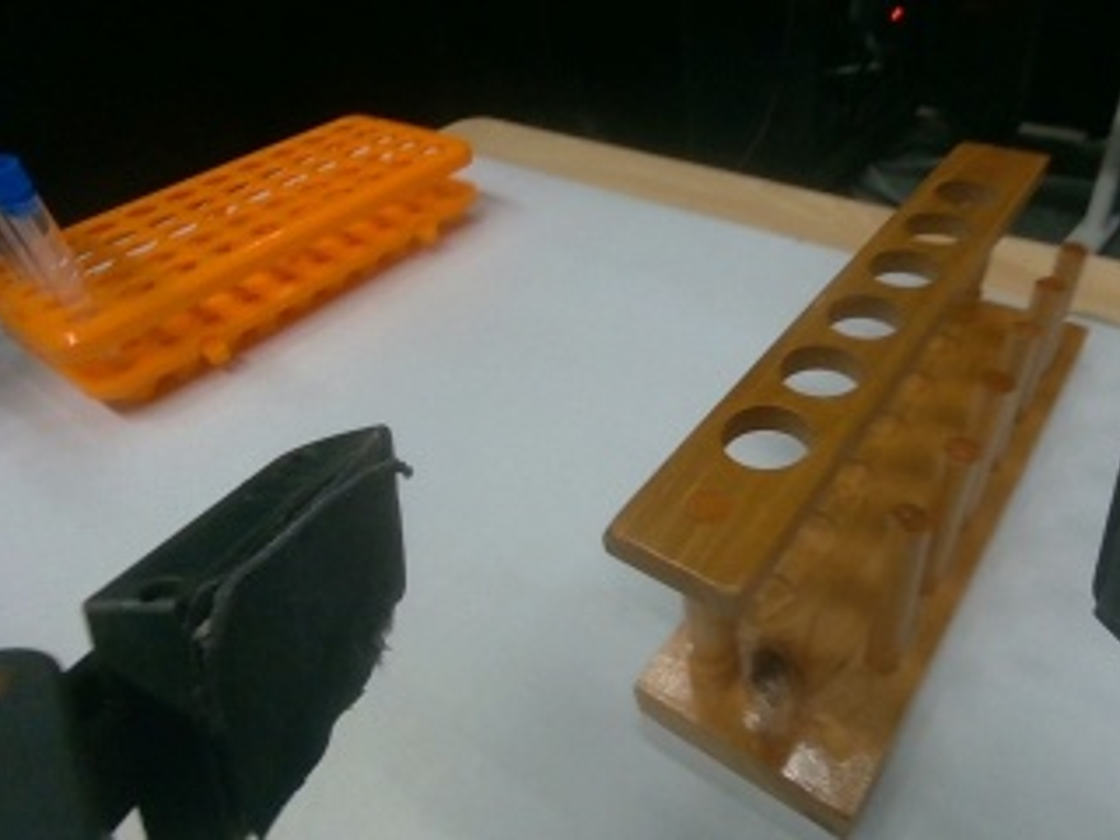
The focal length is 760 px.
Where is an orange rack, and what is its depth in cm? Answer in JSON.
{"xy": [215, 257], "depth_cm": 37.1}
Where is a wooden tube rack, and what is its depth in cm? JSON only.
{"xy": [943, 365], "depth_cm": 31.2}
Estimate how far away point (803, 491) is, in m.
0.173
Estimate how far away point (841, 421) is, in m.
0.188
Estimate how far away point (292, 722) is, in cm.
6.7
